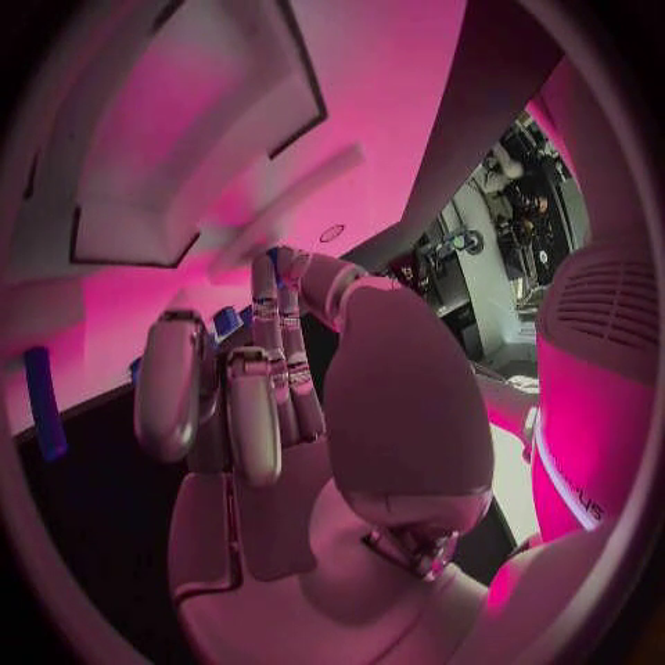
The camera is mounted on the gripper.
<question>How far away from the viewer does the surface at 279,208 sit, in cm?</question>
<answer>In camera coordinates, the surface at 279,208 has a depth of 8.8 cm.</answer>
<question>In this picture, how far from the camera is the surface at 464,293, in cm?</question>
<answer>The surface at 464,293 lies at roughly 123.6 cm from the camera.</answer>
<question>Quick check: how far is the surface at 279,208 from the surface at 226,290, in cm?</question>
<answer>The estimated distance from the surface at 226,290 to the surface at 279,208 is 8.1 cm.</answer>
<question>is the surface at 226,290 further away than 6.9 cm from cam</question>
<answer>yes</answer>
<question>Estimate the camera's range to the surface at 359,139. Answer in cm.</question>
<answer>The surface at 359,139 is at a depth of 7.1 cm.</answer>
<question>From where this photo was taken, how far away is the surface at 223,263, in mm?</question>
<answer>The depth of the surface at 223,263 is 105 mm.</answer>
